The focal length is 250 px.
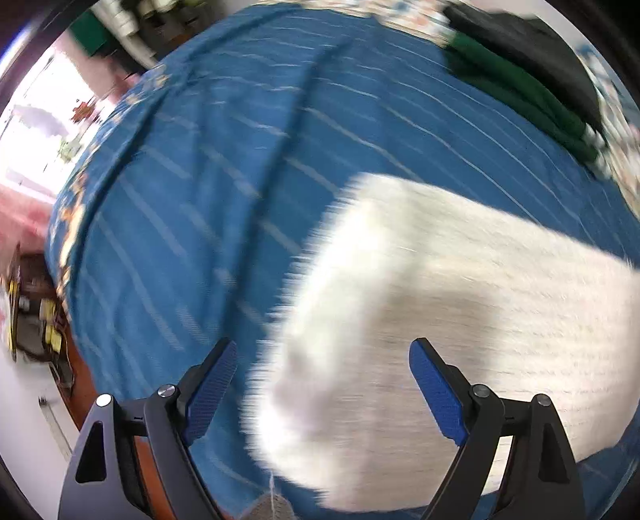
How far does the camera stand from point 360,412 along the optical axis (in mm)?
123

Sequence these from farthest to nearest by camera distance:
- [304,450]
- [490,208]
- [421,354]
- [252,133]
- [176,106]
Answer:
[176,106], [252,133], [490,208], [304,450], [421,354]

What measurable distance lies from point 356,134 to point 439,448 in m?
0.241

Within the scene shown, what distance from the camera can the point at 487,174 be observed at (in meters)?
0.160

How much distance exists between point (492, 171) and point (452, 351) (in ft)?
0.489

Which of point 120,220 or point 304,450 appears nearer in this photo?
point 304,450

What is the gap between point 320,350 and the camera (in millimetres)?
135

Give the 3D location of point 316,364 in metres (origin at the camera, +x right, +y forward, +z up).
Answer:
(-0.002, 0.132, -0.060)

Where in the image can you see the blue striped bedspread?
(208, 192)

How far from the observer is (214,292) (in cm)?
16.0

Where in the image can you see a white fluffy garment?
[440,311]

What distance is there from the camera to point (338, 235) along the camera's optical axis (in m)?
0.155

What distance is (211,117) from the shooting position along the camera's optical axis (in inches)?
8.98

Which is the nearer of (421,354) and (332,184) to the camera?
(421,354)

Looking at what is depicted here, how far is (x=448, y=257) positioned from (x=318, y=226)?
0.089 metres

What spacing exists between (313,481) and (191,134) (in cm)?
33.6

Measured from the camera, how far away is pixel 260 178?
183 mm

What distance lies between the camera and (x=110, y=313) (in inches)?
6.76

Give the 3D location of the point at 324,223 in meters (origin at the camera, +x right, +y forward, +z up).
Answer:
(0.003, 0.164, 0.025)
